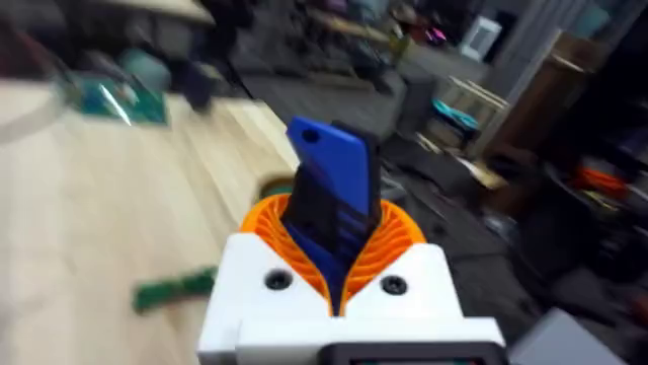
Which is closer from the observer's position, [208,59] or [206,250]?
[206,250]

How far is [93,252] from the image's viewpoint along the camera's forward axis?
0.459 meters

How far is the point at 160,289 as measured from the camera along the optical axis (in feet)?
1.443

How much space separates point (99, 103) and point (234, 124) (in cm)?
27.0

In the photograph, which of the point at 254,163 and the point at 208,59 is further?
the point at 208,59

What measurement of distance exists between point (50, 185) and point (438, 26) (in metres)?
4.593

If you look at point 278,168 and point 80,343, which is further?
point 278,168

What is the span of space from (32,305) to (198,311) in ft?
0.543

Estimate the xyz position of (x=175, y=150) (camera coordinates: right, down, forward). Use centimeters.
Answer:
(-28.8, -5.0, 69.8)

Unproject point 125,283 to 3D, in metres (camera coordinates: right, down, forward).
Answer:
(-0.242, 0.127, 0.441)

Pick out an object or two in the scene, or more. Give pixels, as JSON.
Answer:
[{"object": "screwdriver", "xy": [329, 198]}]

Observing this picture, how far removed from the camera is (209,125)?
2.701 ft

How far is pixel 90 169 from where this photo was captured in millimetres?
576

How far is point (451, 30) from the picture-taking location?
428.4cm

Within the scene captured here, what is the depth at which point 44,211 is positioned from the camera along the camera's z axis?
1.583ft

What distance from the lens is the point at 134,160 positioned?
63.2 centimetres

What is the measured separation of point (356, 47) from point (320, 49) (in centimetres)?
58.5

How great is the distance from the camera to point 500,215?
104.51 inches
